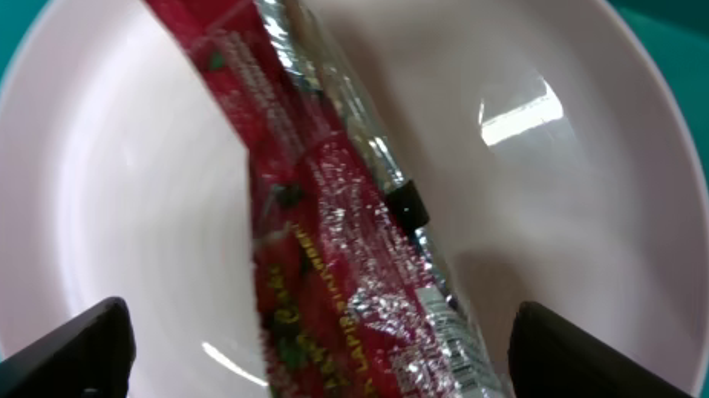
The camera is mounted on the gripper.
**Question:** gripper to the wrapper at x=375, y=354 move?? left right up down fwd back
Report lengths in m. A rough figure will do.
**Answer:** That's 0.01m to the right, 0.03m down and 0.02m forward.

